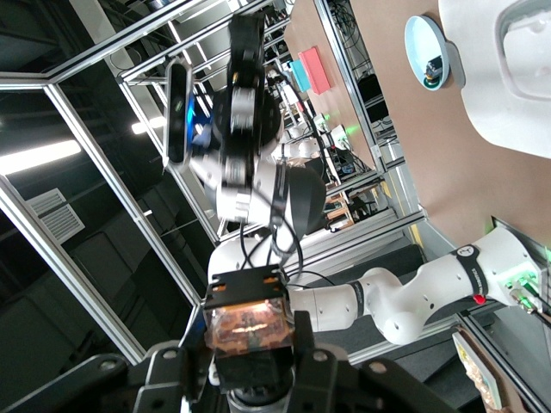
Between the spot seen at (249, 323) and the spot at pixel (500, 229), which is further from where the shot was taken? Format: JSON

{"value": "spot at pixel (500, 229)"}

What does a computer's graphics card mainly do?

It renders images for display.

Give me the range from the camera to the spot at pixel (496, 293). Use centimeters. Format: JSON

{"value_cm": 79.0}

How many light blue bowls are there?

There is one light blue bowl.

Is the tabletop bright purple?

No, the tabletop is brown.

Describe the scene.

The view looks sideways across a robot workspace with white robot arms and a metal frame. A brown table holds a bowl and a white item, and more tables and equipment are in the background. The ceiling area is dark with bright strip lights.

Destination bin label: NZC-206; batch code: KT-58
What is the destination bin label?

NZC-206

